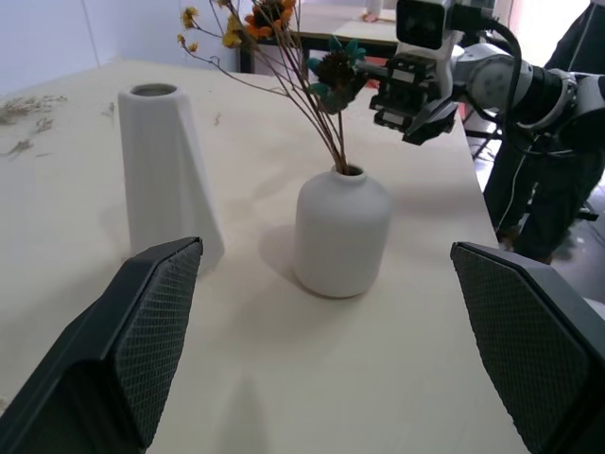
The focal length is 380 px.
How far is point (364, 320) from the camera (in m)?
0.283
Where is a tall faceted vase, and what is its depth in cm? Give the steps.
Location: (168, 198)
Edge pixels: (125, 183), (205, 175)
Size in the image = √((205 − 125)² + (183 − 175)²) = 80 px
Actual size ≈ 5.7 cm
Depth = focal length × actual size / size in the image = 380 × 5.7 / 80 = 27.1 cm
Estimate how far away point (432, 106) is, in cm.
31.1
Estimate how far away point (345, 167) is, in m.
0.267
